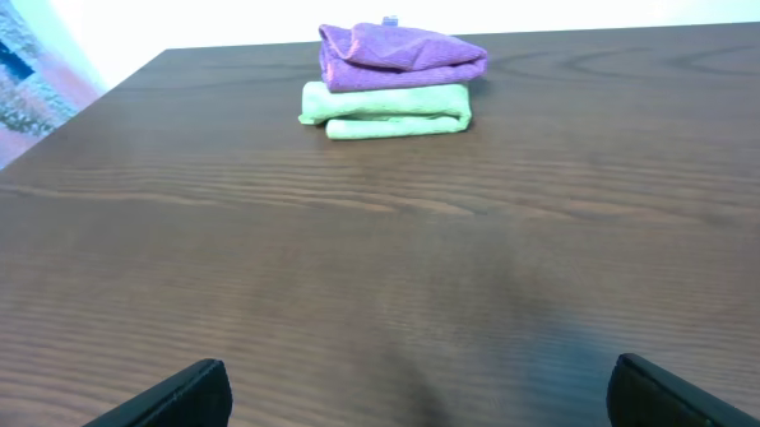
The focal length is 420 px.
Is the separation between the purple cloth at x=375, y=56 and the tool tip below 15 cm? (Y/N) N
